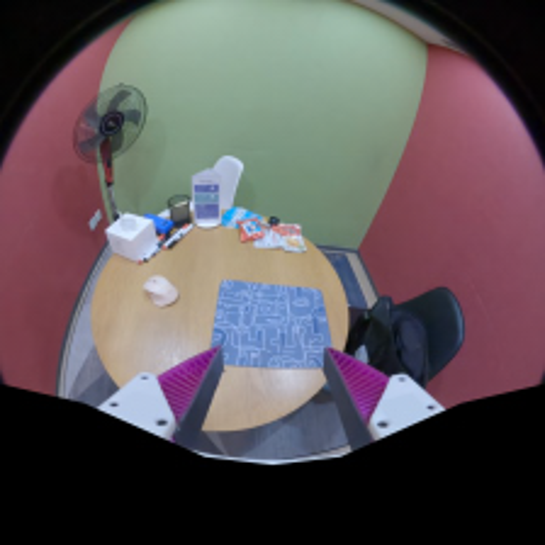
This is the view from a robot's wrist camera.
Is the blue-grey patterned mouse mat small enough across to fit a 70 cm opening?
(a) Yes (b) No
a
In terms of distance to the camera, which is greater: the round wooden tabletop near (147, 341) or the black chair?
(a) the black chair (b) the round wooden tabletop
a
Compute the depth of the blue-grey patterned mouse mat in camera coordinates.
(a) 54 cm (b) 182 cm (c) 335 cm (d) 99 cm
a
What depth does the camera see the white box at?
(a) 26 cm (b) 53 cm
b
